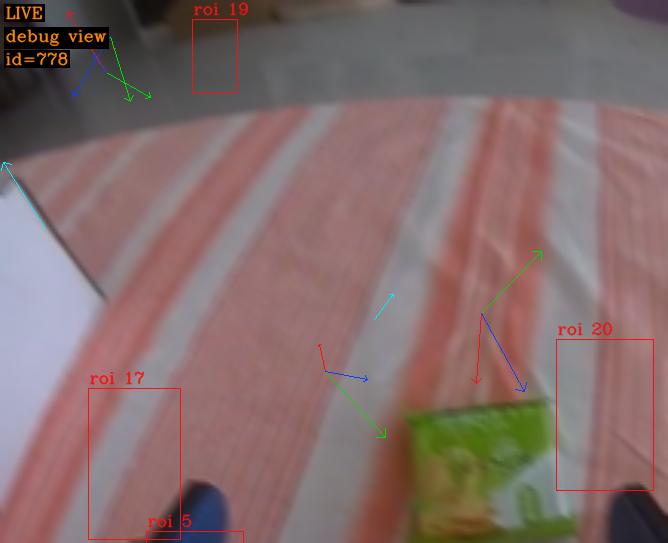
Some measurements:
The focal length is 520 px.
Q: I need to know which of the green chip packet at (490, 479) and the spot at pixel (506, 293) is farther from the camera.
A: the spot at pixel (506, 293)
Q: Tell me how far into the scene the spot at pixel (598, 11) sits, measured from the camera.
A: 173.7 centimeters
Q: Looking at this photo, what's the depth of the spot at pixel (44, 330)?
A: 25.9 centimeters
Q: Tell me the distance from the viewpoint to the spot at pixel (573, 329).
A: 20.3 centimeters
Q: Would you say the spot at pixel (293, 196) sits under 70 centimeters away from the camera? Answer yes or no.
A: yes
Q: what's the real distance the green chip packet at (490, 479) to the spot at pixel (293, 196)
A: 21.5 centimeters
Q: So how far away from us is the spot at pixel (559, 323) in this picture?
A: 20.7 centimeters
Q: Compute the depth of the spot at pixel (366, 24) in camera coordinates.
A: 205.6 centimeters
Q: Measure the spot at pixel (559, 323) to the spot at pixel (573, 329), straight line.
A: 0.7 centimeters
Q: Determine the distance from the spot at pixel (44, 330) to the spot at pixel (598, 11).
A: 219.9 centimeters
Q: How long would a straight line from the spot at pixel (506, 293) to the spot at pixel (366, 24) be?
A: 212.1 centimeters
